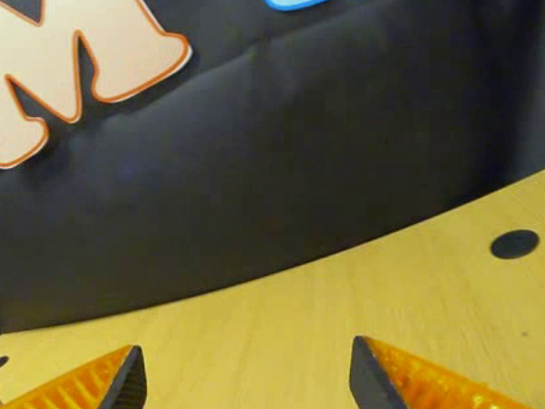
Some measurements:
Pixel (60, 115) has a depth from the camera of 52.9 centimeters.
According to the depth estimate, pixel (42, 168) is 55.9 centimeters from the camera.
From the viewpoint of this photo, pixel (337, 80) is 49.2 centimeters away.
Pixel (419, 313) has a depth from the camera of 34.8 centimeters.
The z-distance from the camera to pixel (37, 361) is 54.6 centimeters.
